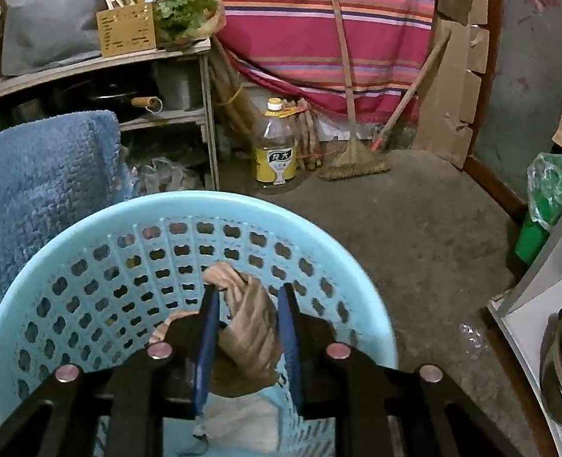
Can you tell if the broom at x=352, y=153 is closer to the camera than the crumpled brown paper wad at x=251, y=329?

no

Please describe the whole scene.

A dark gripper reaches into a light blue plastic basket, with a crumpled brown wad between its fingers. Behind it is a grey floor with a broom, a bottle with a yellow label and a striped red cloth. A shelf with pots and a blue towel are on the left.

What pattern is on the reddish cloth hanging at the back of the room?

Multicoloured stripes

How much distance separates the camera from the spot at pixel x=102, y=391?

6.0 centimetres from the camera.

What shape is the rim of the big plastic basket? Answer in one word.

Round

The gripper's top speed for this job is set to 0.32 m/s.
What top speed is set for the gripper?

The gripper's top speed is set to 0.32 m/s.

